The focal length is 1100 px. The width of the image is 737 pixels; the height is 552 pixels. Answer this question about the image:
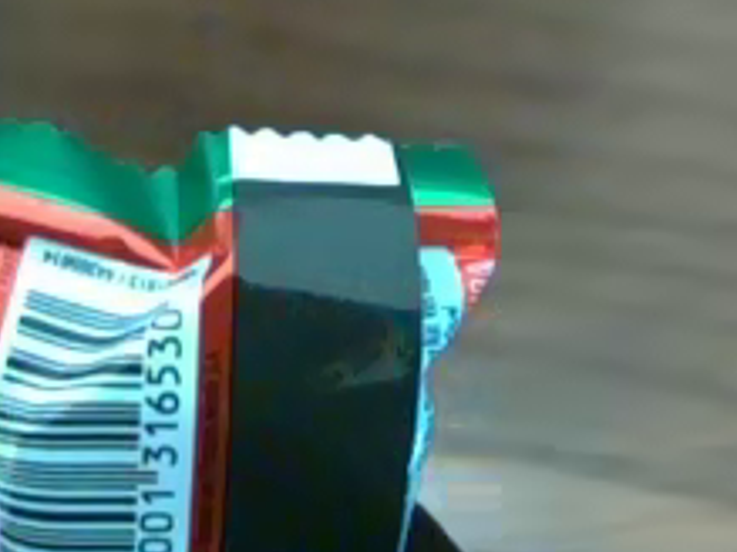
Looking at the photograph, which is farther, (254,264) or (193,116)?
(193,116)

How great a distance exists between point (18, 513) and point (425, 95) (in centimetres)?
5.4

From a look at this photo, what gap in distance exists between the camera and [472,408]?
0.117m

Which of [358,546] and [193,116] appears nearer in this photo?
[358,546]

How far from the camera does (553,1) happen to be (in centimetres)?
10.3

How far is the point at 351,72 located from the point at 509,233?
2.3 cm

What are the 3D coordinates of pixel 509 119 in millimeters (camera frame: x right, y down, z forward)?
(13, -15, 107)

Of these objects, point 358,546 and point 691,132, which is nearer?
point 358,546

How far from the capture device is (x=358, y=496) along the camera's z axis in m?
0.079

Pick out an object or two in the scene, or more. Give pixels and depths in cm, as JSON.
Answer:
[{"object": "green-red snack bar", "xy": [196, 405], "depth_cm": 7.5}]

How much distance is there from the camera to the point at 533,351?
0.381 feet

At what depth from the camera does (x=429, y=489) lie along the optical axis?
12.0 cm

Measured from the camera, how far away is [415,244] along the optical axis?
0.079 m

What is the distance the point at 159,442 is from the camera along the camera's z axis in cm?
7.5

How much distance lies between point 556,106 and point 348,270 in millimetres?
40

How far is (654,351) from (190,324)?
6.1cm

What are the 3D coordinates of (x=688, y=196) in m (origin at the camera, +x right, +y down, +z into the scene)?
(0.030, -0.008, 0.112)

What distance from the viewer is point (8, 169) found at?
0.244 ft
